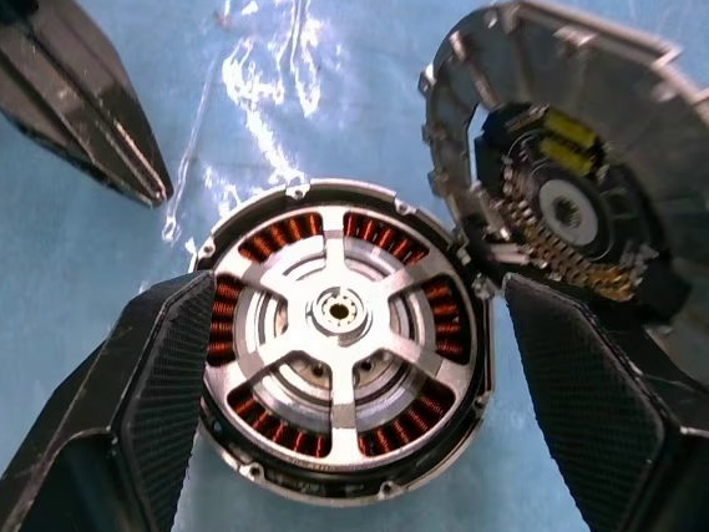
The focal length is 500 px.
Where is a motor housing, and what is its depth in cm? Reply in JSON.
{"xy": [411, 480], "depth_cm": 12.8}
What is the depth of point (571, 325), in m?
0.082
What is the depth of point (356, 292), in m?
0.149
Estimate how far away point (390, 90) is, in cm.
22.1
